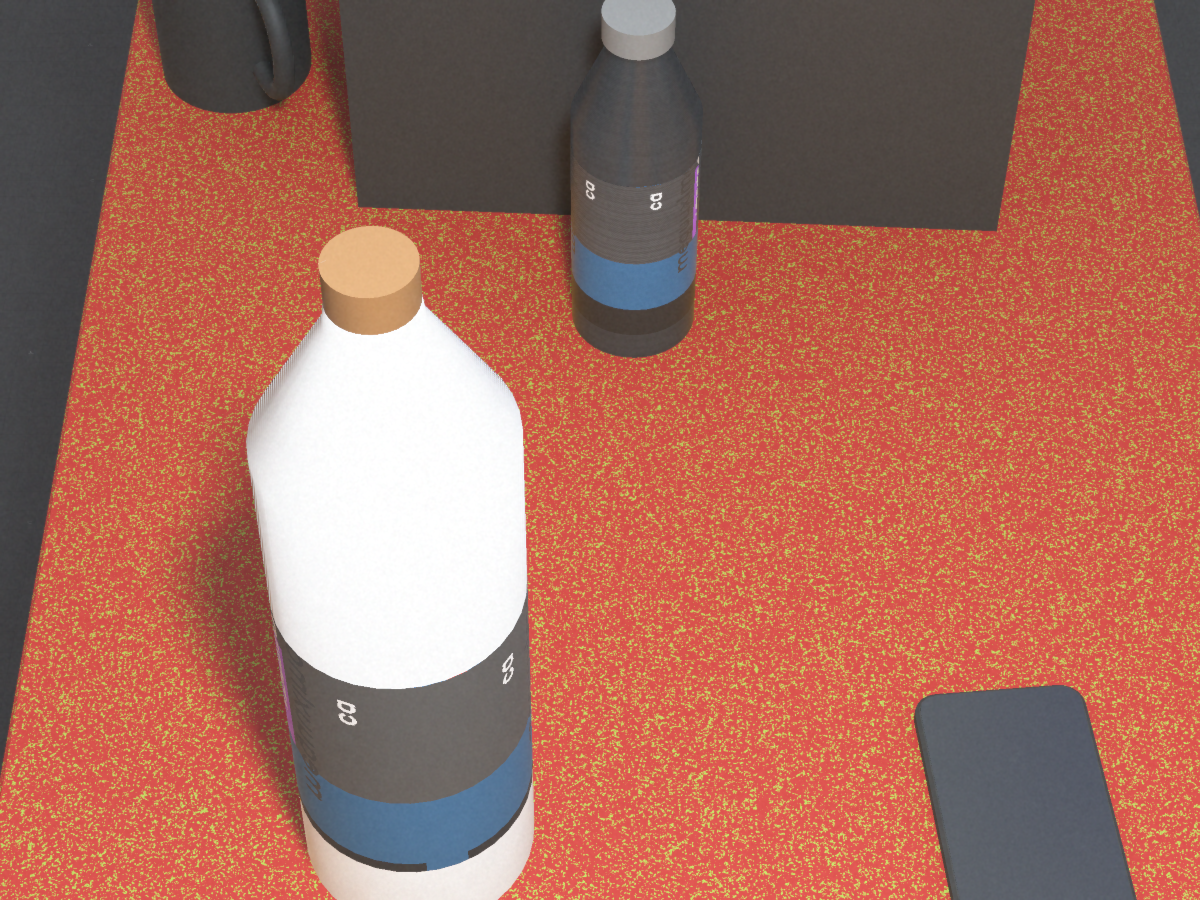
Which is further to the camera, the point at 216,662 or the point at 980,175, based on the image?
the point at 980,175

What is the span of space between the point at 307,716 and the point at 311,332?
0.530 feet

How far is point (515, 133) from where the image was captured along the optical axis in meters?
1.191

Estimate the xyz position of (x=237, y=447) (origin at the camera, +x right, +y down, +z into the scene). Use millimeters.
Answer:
(-157, -1, 1135)

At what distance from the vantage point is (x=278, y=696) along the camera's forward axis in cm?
105.0

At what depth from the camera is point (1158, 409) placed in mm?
1151

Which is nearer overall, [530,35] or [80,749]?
[80,749]

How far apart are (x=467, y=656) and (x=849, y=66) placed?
0.403 m

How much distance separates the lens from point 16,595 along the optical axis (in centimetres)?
185.5

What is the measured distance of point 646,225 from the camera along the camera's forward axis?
3.632ft

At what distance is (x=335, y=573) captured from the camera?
820mm

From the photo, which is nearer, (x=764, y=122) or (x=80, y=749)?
(x=80, y=749)

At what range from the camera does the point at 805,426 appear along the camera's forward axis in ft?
3.752

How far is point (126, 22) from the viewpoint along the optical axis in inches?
88.89

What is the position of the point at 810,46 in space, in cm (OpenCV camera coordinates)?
(9.2, -17.6, 114.3)

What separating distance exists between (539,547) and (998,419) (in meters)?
0.213

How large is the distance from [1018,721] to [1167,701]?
0.065 meters

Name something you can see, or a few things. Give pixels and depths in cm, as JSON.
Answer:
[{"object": "mug", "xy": [233, 51], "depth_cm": 124.4}]
